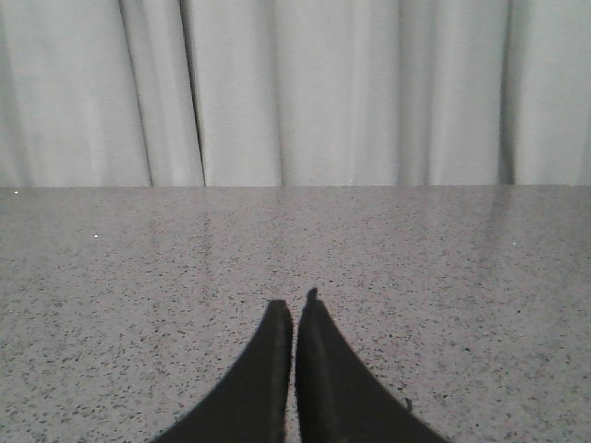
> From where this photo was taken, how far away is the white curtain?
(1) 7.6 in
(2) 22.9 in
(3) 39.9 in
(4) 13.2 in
2
